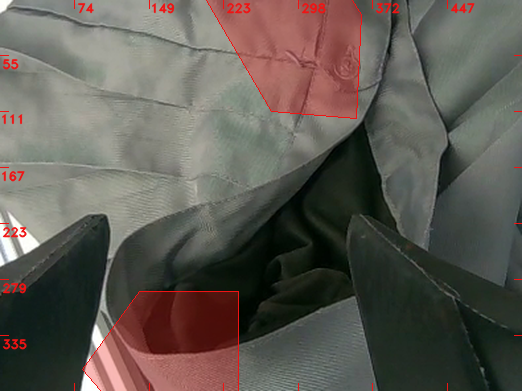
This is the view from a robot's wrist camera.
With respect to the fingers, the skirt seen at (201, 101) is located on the left.
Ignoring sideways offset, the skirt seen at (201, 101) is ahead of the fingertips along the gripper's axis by 16.8 centimeters.
